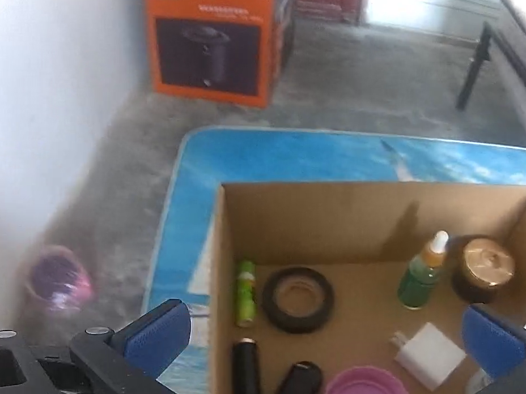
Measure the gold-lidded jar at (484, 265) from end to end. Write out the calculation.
True size ≈ 6.7 cm
Endpoints: (457, 294), (503, 246)
Size in the image = √((503 − 457)² + (294 − 246)²) = 66 px
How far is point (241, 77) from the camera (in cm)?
129.7
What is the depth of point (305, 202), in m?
0.356
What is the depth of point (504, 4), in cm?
113.1
